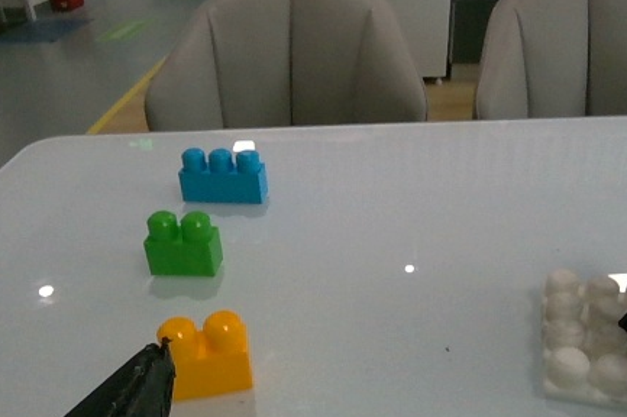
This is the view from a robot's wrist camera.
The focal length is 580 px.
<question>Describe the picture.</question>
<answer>A shiny white table holds a blue, a green and a yellow-orange toy block on the left and a pale, bumpy object at the right edge, with grey chairs behind it and dark gripper parts at the edges of the view.</answer>
<question>Give the end-effector-frame move to the yellow block at 206,354, all three parts. (in mm) Reply in plain English.</question>
<answer>Should be 101 millimeters to the left, 219 millimeters down and 224 millimeters forward.</answer>
